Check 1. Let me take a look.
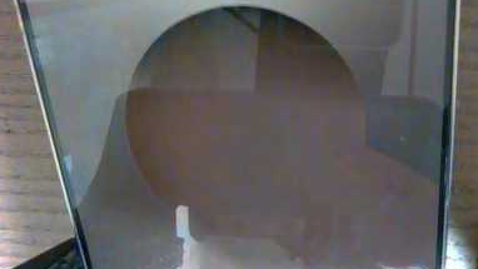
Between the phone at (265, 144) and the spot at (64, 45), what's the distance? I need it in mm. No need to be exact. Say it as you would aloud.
forty-five millimetres
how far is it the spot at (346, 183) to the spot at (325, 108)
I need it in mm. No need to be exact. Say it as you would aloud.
eighteen millimetres
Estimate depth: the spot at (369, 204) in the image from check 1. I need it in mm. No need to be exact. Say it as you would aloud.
eighty-seven millimetres
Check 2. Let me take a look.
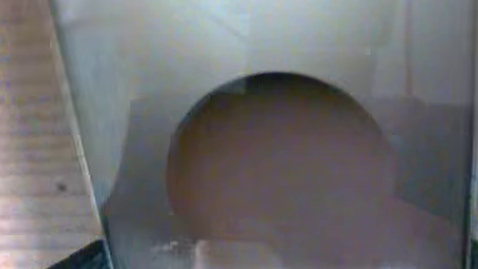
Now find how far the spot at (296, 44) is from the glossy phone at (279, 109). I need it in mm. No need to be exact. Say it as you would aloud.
thirteen millimetres
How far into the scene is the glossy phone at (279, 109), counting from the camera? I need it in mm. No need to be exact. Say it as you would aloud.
eighty-two millimetres
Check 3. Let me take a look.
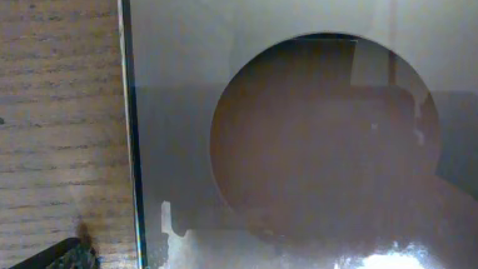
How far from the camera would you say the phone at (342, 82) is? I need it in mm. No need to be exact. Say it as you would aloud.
eighty-one millimetres
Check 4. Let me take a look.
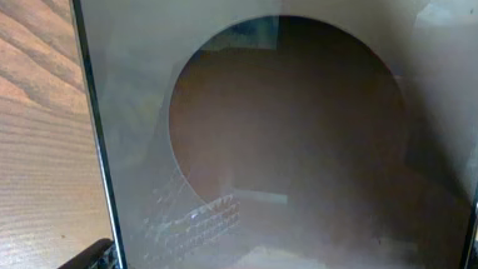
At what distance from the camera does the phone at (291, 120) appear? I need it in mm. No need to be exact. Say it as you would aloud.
eighty millimetres
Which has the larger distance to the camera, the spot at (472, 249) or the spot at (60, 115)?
the spot at (60, 115)
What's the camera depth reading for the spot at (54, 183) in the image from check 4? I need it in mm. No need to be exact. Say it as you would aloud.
three hundred twenty-three millimetres
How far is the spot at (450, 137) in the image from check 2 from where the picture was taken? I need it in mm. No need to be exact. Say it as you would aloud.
eighty millimetres
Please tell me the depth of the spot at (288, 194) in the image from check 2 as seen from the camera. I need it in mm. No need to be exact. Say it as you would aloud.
eighty-eight millimetres
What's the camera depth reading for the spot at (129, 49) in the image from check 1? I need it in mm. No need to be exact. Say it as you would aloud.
eighty-four millimetres
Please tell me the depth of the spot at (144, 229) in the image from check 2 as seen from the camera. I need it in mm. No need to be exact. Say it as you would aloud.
ninety-five millimetres
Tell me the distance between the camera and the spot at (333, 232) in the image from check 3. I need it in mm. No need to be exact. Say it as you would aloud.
ninety-two millimetres
